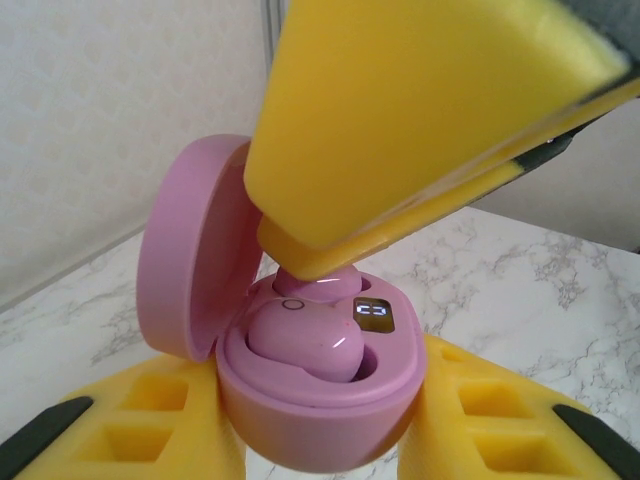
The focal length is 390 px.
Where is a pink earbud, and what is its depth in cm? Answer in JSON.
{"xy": [296, 332], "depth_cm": 6.6}
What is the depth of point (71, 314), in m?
0.494
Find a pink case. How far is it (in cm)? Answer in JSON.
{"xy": [314, 425], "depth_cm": 5.9}
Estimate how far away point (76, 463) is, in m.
0.049
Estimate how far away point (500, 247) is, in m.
0.601
